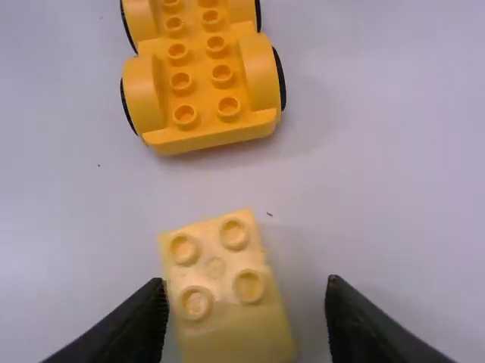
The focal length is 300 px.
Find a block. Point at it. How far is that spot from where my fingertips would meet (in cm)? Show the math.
Where the fingertips would meet: pixel (245, 293), depth ≈ 9.5 cm
Block: pixel (234, 329), depth ≈ 8.3 cm
Forward = object depth − fingertip depth = 8.3 − 9.5 = -1.2 cm
Right of the fingertips ≈ -0.3 cm
Down from the fingertips ≈ 0.6 cm
Total distance = √(forward² + right² + down²) = √((-1.2)² + (-0.3)² + 0.6²) = 1.4 cm
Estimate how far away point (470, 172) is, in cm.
11.6
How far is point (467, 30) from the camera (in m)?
0.144
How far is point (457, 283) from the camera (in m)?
0.101
